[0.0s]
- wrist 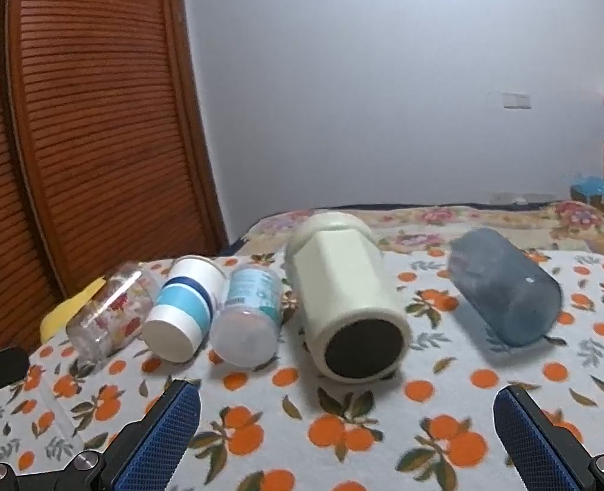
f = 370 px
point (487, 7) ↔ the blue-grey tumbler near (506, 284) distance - 212 centimetres
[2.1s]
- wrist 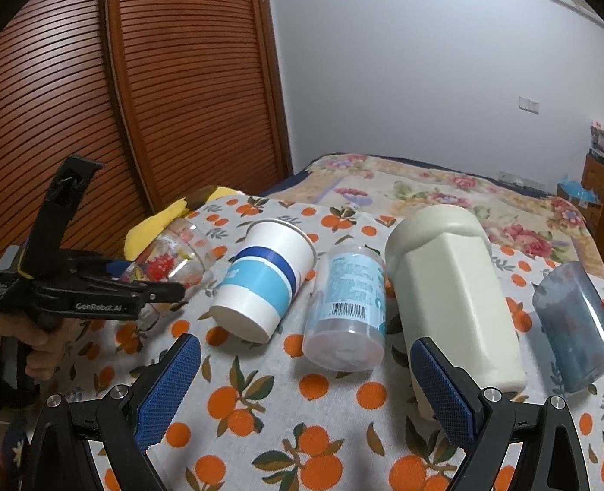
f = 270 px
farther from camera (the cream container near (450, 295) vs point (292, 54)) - point (292, 54)
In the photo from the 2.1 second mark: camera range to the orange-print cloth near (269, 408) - 16 centimetres
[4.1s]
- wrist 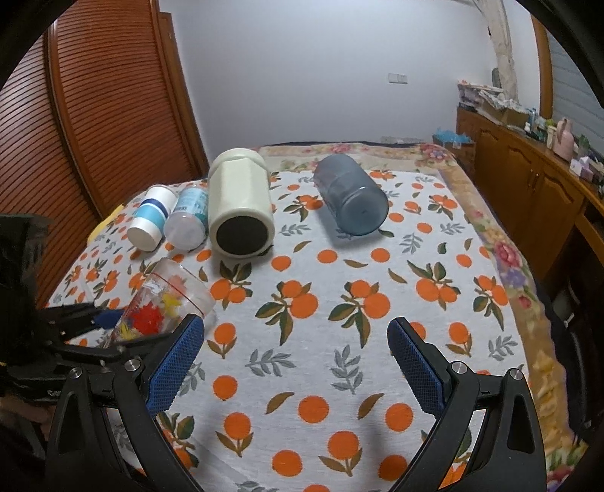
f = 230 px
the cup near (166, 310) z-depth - 15 centimetres
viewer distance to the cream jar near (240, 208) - 21 centimetres
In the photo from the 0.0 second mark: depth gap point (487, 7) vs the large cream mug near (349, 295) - 133 centimetres
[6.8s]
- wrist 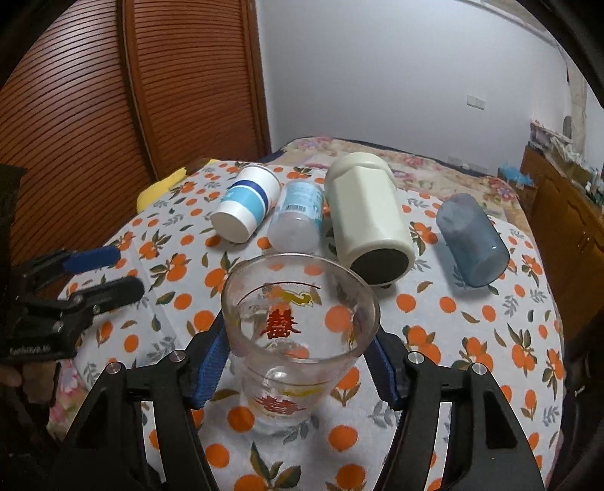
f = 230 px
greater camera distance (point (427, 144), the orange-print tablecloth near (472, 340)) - point (427, 144)
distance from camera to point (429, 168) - 104 centimetres
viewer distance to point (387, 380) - 7 centimetres
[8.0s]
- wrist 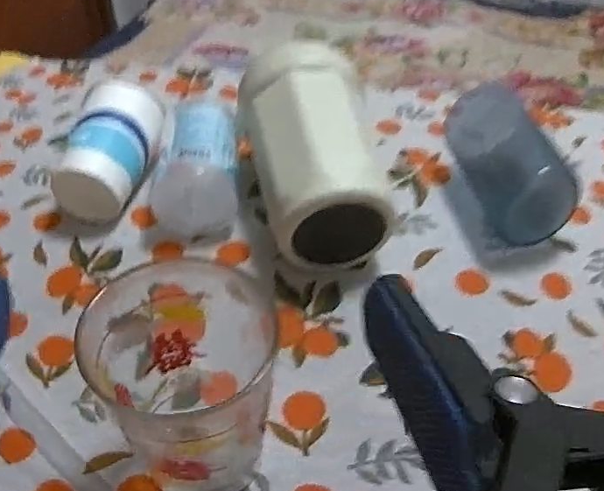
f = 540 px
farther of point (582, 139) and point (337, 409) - point (582, 139)
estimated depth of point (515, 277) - 32 centimetres
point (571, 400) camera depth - 26 centimetres
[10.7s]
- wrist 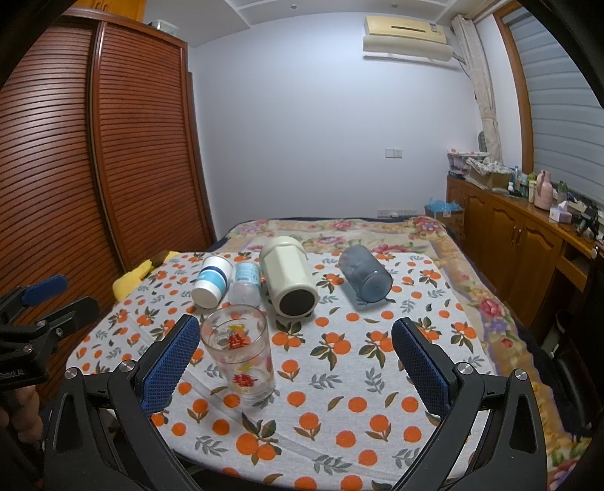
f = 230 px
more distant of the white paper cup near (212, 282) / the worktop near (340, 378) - the white paper cup
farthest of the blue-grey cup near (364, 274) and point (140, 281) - point (140, 281)
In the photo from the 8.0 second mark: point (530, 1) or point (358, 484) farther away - point (530, 1)
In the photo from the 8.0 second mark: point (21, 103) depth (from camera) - 46 centimetres
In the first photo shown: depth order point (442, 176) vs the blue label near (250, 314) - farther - point (442, 176)
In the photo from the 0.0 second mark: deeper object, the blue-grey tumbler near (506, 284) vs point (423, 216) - point (423, 216)
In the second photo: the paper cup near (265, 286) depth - 19 centimetres
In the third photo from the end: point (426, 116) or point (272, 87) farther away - point (272, 87)
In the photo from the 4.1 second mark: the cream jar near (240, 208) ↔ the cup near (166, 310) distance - 11 centimetres
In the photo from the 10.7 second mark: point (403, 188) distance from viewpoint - 207 centimetres
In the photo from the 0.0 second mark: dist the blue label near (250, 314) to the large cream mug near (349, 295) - 8 centimetres
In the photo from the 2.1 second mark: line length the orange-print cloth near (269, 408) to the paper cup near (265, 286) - 9 centimetres
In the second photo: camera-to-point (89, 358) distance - 19 centimetres
